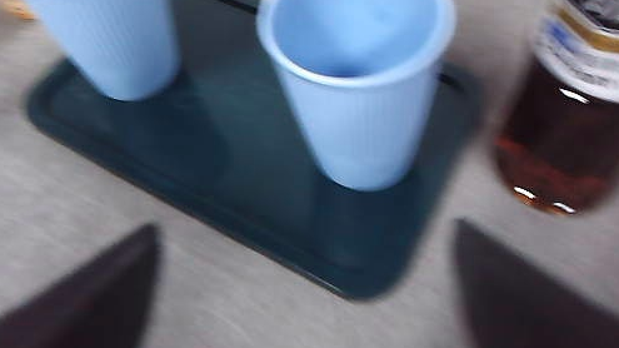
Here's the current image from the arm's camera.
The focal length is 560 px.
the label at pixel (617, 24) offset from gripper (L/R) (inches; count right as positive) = 4.3
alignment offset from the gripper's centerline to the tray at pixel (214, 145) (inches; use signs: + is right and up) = (-2.1, -2.9)
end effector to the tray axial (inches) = 7.9
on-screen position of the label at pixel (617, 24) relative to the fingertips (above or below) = above
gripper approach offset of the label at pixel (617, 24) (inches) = 3.5
